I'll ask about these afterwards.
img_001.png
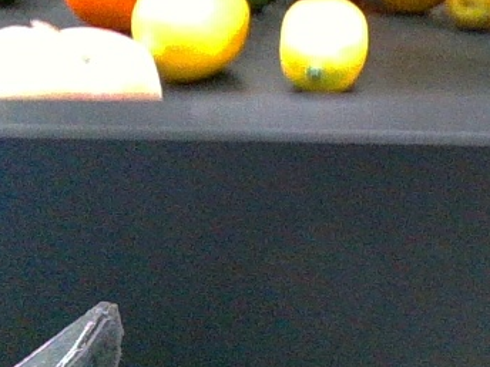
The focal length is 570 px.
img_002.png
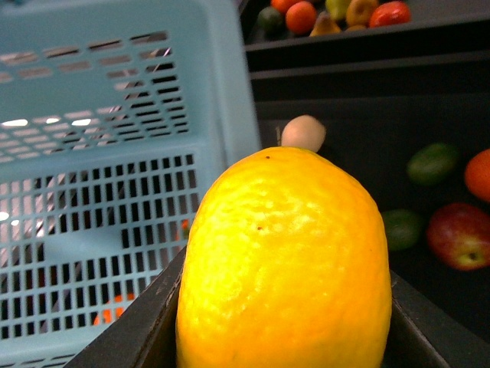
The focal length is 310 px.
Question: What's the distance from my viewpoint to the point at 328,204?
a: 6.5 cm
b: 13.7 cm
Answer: a: 6.5 cm

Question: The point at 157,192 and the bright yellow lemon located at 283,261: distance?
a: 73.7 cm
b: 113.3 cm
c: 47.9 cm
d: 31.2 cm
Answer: d: 31.2 cm

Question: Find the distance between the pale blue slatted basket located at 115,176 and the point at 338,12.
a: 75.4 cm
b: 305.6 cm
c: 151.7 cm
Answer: a: 75.4 cm

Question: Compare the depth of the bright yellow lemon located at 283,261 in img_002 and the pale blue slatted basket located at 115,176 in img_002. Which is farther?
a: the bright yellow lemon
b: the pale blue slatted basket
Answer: b: the pale blue slatted basket

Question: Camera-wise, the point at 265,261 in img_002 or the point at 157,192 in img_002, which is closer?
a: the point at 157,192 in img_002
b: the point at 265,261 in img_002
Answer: b: the point at 265,261 in img_002

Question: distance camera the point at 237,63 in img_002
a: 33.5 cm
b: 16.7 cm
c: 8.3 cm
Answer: b: 16.7 cm

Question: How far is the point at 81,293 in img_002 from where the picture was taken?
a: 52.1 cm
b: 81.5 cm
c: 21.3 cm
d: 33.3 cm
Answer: d: 33.3 cm

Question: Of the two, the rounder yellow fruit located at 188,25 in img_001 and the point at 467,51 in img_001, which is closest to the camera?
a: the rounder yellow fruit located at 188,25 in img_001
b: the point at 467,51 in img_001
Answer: a: the rounder yellow fruit located at 188,25 in img_001

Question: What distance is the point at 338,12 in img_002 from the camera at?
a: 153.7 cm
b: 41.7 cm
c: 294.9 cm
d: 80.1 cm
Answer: d: 80.1 cm

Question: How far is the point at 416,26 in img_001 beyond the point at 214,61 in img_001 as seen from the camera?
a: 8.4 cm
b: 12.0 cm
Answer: b: 12.0 cm

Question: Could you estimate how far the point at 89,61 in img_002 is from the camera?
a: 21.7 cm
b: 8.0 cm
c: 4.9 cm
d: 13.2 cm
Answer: a: 21.7 cm

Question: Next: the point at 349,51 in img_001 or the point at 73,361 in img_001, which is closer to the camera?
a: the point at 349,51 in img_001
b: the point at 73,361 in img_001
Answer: b: the point at 73,361 in img_001

